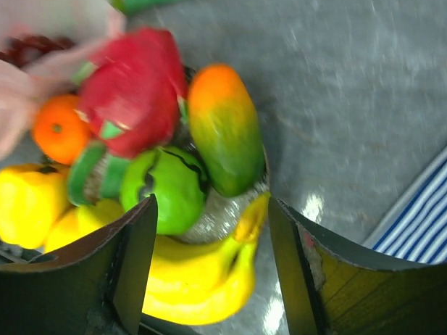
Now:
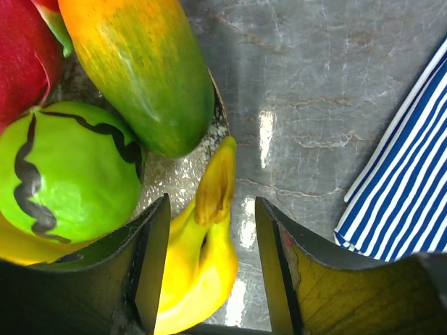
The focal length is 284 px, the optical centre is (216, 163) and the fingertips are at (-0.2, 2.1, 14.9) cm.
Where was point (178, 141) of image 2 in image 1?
[234, 186]
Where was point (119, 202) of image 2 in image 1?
[189, 213]
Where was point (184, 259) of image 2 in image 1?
[219, 264]
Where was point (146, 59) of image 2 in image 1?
[229, 134]
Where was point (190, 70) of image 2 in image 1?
[252, 145]
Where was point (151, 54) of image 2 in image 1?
[232, 132]
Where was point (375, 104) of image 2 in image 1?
[380, 195]
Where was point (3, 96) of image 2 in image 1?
[146, 138]
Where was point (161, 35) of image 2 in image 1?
[240, 123]
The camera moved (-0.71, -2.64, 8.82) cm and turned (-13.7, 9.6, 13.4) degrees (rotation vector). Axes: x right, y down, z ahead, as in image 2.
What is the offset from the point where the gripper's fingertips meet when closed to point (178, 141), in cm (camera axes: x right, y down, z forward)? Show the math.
Match in image 1: (234, 186)
Lens distortion: small
Corrected for the turn = (234, 186) rotated by (13.7, -9.6, -13.4) degrees = (183, 119)
Parallax in y = 119 - 141 = -22 px
Pixels from centre = 119 - 163 = -44 px
Depth = (focal length * move down - pixels from centre * move ahead) / parallax = (284 * (-2.64) - (-44) * 8.82) / (-22) = (-749.76 - (-388.08)) / (-22) = -361.68 / (-22) = 16.4 cm
Right of the camera = (x - centre x) * depth / focal length = (178 - 216) * 16.4 / 284 = -2.2 cm
Down from the camera = (y - centre y) * depth / focal length = (141 - 163) * 16.4 / 284 = -1.3 cm
Offset = (right, down, depth) - fingertips = (-2.2, -1.3, 16.4) - (-0.2, 2.1, 14.9) = (-2.0, -3.4, 1.5) cm
Would the fingertips close on that exact spot? no
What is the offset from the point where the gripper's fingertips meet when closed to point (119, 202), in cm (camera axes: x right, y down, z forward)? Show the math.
Match in image 1: (189, 213)
Lens distortion: small
Corrected for the turn = (189, 213) rotated by (13.7, -9.6, -13.4) degrees = (145, 156)
Parallax in y = 156 - 202 = -46 px
Pixels from centre = 156 - 163 = -7 px
Depth = (focal length * move down - pixels from centre * move ahead) / parallax = (284 * (-2.64) - (-7) * 8.82) / (-46) = (-749.76 - (-61.74)) / (-46) = -688.02 / (-46) = 15.0 cm
Right of the camera = (x - centre x) * depth / focal length = (119 - 216) * 15.0 / 284 = -5.1 cm
Down from the camera = (y - centre y) * depth / focal length = (202 - 163) * 15.0 / 284 = 2.1 cm
Offset = (right, down, depth) - fingertips = (-5.1, 2.1, 15.0) - (-0.2, 2.1, 14.9) = (-4.9, 0.0, 0.1) cm
Would the fingertips close on that exact spot? maybe
